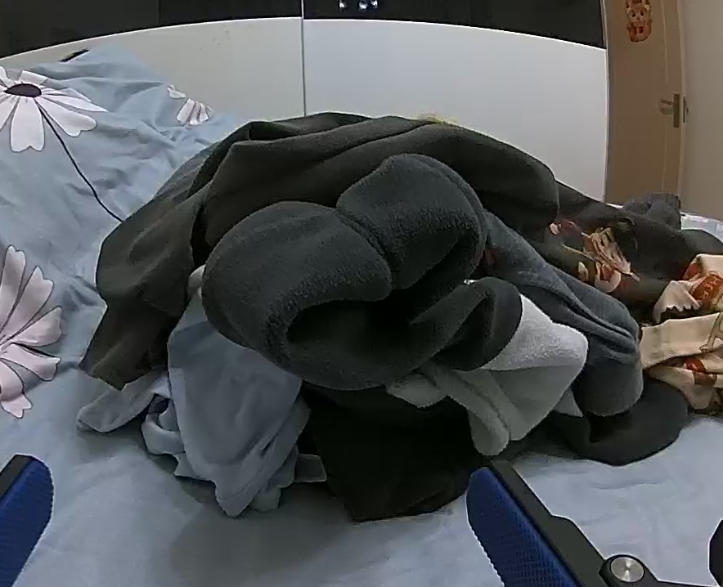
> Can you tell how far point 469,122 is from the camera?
That's 1.455m.
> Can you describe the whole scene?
A pile of rumpled clothes in black, dark grey, light blue and white lies on a light blue bed, with patterned fabric to the right and bedding printed with large pale flowers to the left. Behind the bed are white panels with a dark strip above them, and a door stands at the right. Blue and black gripper jaws reach in from the bottom of the view.
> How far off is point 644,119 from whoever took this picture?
The camera is 2.454m from point 644,119.
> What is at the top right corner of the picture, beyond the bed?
It is a door with a handle.
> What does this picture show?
It shows a heap of mostly dark, crumpled clothes on a light blue bed, with the blue and black jaws of a gripper at the bottom edge.
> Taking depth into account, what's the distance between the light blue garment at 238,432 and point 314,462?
Around 0.043m, point to point.
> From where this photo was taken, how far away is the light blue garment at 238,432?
I'd say 0.241m.
